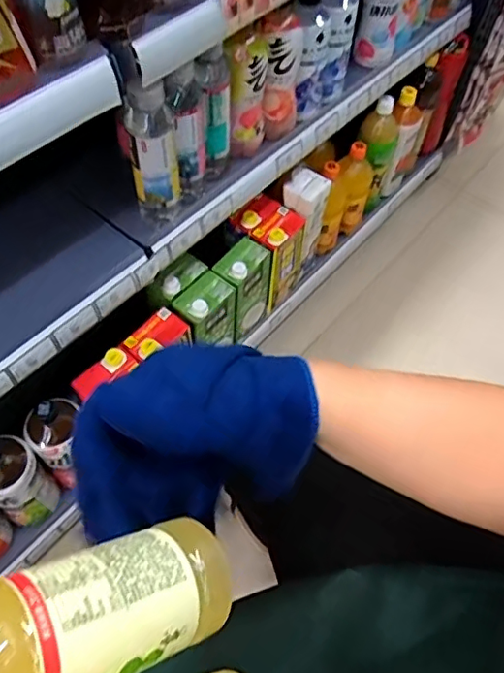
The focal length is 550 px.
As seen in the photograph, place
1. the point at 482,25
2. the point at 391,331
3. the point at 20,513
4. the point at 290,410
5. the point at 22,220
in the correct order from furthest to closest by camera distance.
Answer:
the point at 391,331 → the point at 482,25 → the point at 22,220 → the point at 20,513 → the point at 290,410

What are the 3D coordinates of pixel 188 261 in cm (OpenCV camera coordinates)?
(-10.5, -12.4, 91.1)

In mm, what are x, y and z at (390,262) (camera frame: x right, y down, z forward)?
(438, -235, 1760)

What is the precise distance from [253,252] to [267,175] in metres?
0.136

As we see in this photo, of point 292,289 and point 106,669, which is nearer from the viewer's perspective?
point 106,669

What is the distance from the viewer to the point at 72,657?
228mm

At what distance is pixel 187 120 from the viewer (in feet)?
2.186

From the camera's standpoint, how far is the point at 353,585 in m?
0.445

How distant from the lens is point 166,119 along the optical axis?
63.1cm

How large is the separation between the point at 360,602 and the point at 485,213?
1360 mm

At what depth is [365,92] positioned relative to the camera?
37.95 inches

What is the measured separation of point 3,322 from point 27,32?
696mm

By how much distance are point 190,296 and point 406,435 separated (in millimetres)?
617

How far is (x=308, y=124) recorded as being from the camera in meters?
0.894

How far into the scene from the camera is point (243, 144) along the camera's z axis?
2.662 ft

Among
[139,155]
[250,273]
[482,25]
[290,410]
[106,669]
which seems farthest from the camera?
[482,25]

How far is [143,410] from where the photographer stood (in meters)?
0.311

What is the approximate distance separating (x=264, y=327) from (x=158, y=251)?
0.422 meters

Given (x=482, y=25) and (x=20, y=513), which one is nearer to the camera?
(x=20, y=513)

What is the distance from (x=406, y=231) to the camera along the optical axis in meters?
1.637

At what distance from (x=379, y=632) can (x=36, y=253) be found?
882 mm

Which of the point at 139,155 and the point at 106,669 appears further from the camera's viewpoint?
the point at 139,155

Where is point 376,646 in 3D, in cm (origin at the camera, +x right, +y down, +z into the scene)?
(9.4, 23.3, 41.7)
